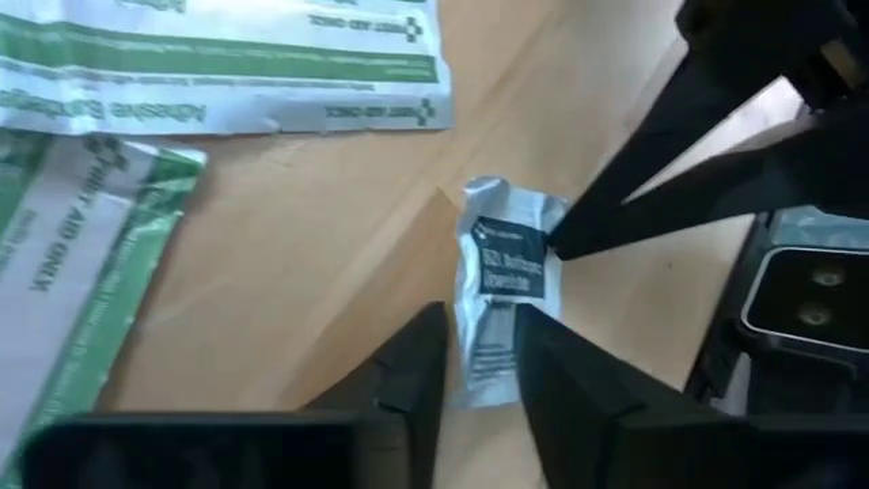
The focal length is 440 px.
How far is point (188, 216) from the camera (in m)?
0.080
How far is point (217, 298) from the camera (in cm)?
8.4
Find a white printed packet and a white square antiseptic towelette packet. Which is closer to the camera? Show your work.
White printed packet: pixel (122, 67), depth ~ 7.3 cm
White square antiseptic towelette packet: pixel (508, 276), depth ~ 11.4 cm
Depths: 7.3 < 11.4
Closer to the camera: white printed packet
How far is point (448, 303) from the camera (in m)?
0.111
